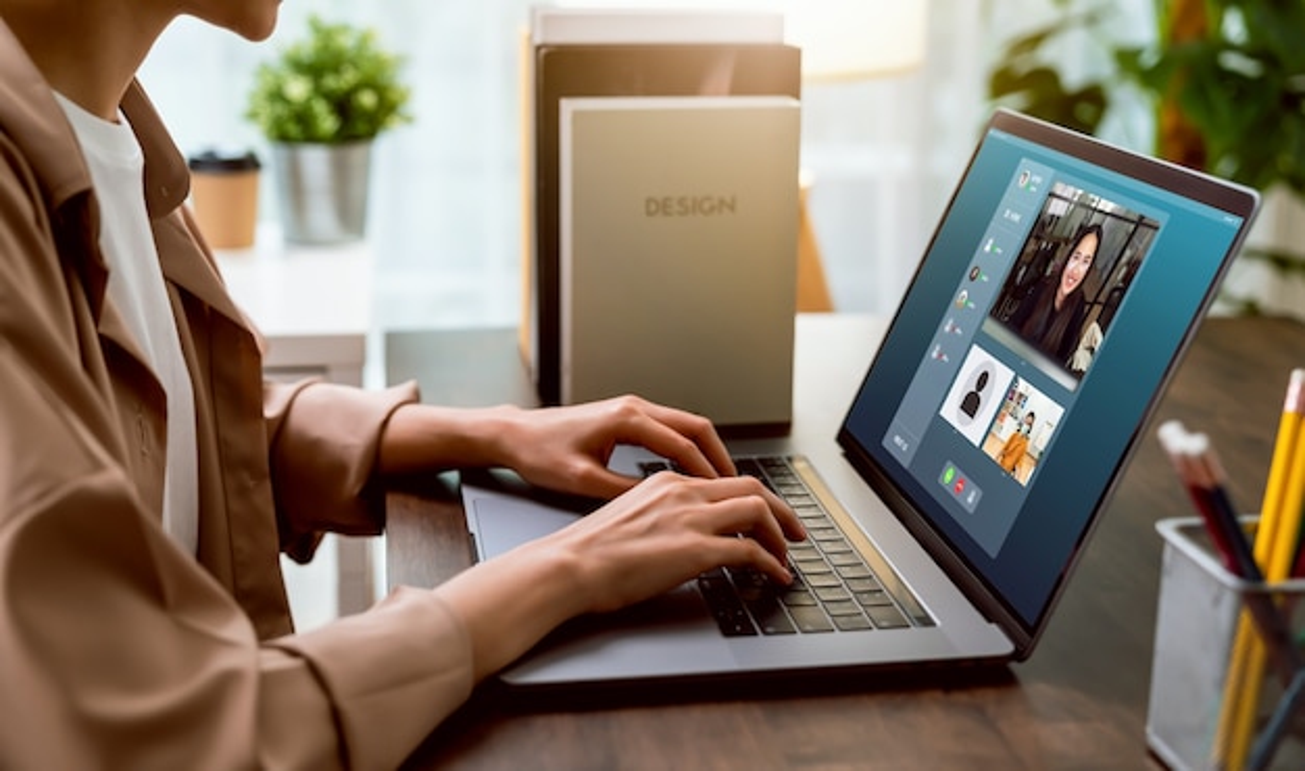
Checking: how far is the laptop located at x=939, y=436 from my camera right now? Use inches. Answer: Looks like 53.1 in.
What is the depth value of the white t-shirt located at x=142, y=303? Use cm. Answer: Approximately 139.1 cm.
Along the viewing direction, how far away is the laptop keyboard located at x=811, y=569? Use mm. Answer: That's 1273 mm.
